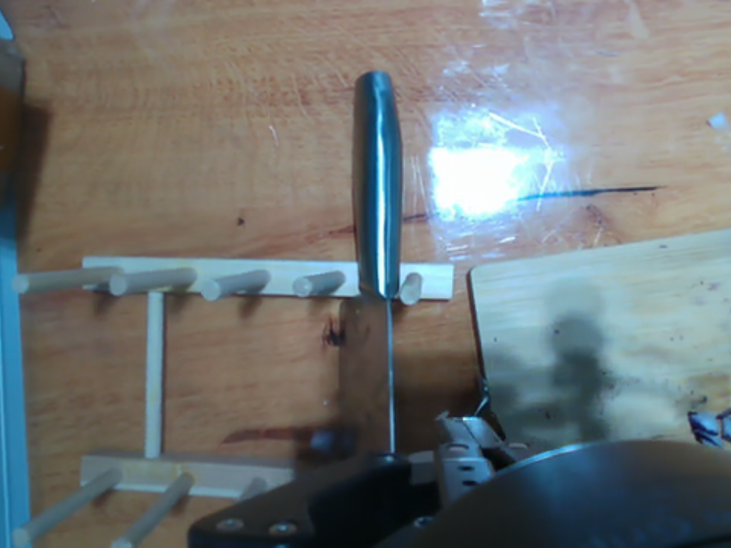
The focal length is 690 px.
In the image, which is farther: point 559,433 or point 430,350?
point 430,350

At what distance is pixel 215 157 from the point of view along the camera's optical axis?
40.4 centimetres

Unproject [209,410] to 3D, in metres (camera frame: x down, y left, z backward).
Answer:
(0.081, 0.093, -0.408)

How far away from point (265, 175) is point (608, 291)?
0.659 feet

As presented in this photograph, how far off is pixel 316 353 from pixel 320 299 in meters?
0.032

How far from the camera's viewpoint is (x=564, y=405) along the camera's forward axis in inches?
14.58

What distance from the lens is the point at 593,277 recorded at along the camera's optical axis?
368 mm

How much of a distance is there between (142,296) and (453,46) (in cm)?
23.2

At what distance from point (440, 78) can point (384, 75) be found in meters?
0.054

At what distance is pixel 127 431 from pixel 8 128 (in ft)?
0.632

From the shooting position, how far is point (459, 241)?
39.2 cm

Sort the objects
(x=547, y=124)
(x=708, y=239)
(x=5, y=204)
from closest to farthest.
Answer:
1. (x=708, y=239)
2. (x=547, y=124)
3. (x=5, y=204)

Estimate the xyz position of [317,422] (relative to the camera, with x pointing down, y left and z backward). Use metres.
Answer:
(0.087, 0.028, -0.402)

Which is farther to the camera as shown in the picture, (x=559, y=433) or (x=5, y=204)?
(x=5, y=204)

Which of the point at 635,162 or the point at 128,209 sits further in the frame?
the point at 128,209

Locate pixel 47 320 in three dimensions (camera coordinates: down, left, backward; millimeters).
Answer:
(28, 194, -416)

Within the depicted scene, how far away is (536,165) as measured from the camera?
1.270 ft

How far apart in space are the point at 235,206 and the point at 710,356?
0.271 meters

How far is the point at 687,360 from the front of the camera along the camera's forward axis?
1.195 ft

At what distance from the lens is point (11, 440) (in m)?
0.421

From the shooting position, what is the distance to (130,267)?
39.6cm

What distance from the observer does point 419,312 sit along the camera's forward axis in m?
0.394

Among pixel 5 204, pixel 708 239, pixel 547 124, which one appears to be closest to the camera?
pixel 708 239
